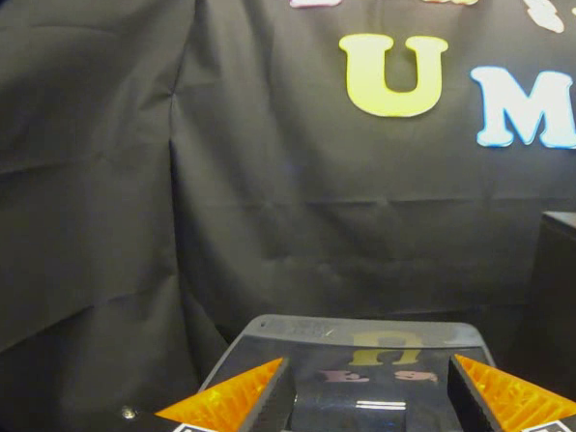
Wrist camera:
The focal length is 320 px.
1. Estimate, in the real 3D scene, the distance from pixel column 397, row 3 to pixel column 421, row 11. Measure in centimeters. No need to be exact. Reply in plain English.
The Euclidean distance from pixel column 397, row 3 to pixel column 421, row 11 measures 9 centimeters.
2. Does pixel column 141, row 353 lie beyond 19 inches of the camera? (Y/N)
Y
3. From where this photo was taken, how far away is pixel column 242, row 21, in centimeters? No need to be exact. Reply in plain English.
From where the picture was taken, pixel column 242, row 21 is about 79 centimeters away.
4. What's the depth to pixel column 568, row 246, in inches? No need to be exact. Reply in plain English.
Relative to the camera, pixel column 568, row 246 sits at a depth of 10 inches.
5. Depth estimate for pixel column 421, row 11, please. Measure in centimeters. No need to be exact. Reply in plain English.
Measured from the camera, pixel column 421, row 11 is 76 centimeters away.
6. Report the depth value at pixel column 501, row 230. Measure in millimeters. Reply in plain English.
From where the picture was taken, pixel column 501, row 230 is about 771 millimeters away.
